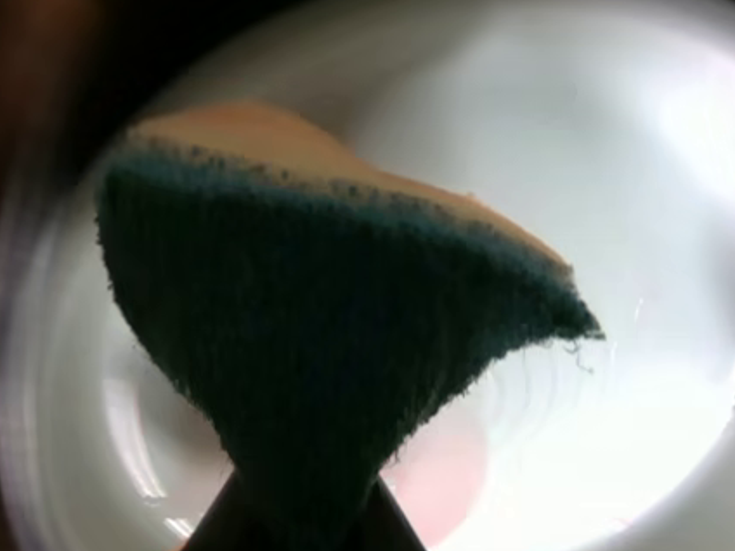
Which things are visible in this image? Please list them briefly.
A green and tan sponge-like object, a white rounded vessel, and dark gripper tips.
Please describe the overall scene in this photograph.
A close view shows a dark green, fibrous-edged piece of material with a tan layer along its top, resembling a scouring sponge, apparently held by a dark gripper at the bottom edge. Behind it is a glossy white, rounded surface that looks like the inside of a bowl or basin, with bright reflections and a blurred pinkish patch. The upper left corner is dark and out of focus.
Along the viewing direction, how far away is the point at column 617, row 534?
18 centimeters
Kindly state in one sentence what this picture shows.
The picture shows a pinched, dark green and tan sponge-like object in front of a shiny white, rounded vessel.
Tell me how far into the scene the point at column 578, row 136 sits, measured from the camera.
11 centimeters
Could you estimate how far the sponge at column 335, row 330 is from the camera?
6 centimeters
